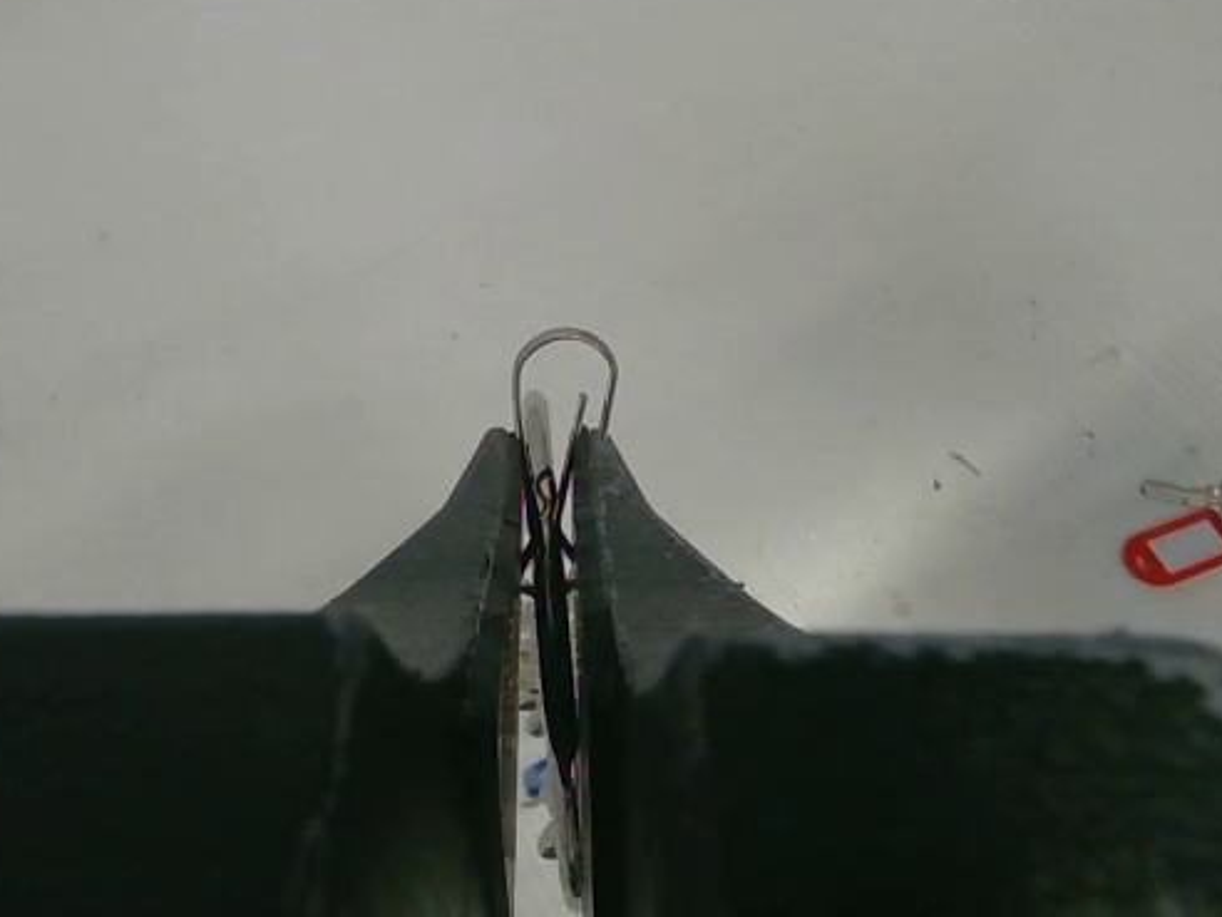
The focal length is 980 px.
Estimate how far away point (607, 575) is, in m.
0.09
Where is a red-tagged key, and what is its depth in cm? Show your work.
Location: (1190, 545)
Edges: (1172, 520), (1194, 578)
Apparent span = √((1194 - 1172)² + (578 - 520)²) = 62 px
Actual span ≈ 2.3 cm
Depth = focal length × actual span / apparent span = 980 × 2.3 / 62 = 36.4 cm
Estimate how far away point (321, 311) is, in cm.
42.8
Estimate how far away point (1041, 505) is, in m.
0.40
